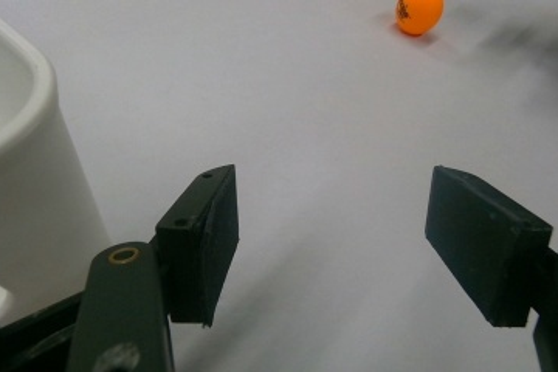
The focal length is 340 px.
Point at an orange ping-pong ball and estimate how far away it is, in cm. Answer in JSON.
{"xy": [411, 22], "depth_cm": 28.9}
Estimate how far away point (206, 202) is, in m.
0.078
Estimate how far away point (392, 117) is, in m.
0.228
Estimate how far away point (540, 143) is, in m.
0.239
